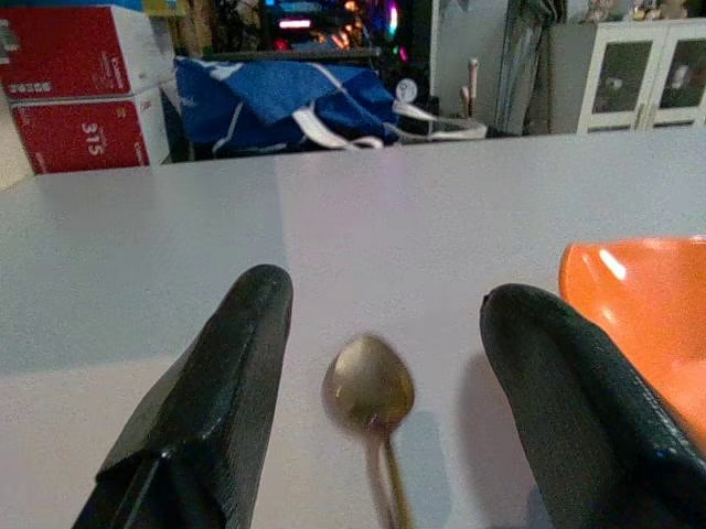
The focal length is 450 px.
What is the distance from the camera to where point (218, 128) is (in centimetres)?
74.1

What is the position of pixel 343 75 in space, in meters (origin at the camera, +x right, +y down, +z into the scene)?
(-0.024, -0.324, 0.777)

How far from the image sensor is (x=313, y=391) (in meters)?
0.23

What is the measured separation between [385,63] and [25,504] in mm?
947

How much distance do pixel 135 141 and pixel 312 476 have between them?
1.969ft

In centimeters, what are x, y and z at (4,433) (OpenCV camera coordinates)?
(-17.0, 8.3, 21.5)

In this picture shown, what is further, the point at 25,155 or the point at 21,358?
the point at 25,155

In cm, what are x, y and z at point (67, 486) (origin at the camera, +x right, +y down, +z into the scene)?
(-12.2, 9.5, 18.9)

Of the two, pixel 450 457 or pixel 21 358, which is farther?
pixel 21 358

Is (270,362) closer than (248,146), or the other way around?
(270,362)

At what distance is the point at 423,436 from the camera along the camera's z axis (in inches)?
8.15

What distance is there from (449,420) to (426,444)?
19 millimetres

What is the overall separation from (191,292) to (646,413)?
0.31 m

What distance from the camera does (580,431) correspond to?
6.7 centimetres

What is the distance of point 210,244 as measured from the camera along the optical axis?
403 mm

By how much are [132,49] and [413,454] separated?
677mm

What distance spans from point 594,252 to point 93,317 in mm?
313

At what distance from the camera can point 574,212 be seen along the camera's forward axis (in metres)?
0.45

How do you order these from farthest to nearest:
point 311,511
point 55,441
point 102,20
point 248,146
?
1. point 248,146
2. point 102,20
3. point 55,441
4. point 311,511

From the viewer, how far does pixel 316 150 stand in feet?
2.48

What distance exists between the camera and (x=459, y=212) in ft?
1.49

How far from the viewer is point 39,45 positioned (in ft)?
1.86

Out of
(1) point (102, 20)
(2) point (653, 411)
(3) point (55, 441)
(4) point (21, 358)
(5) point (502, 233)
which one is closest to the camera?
(2) point (653, 411)
